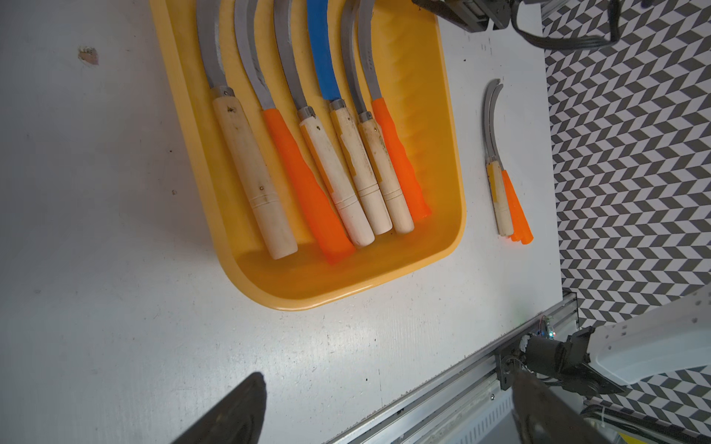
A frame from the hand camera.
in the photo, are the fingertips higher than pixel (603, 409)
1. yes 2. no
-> 1.
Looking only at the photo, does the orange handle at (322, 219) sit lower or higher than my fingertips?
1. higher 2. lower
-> 1.
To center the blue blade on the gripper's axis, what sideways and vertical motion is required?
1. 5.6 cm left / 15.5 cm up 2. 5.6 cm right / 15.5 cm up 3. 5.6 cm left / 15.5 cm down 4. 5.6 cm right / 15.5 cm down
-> 1.
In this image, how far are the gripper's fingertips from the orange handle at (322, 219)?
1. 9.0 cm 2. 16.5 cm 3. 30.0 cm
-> 2.
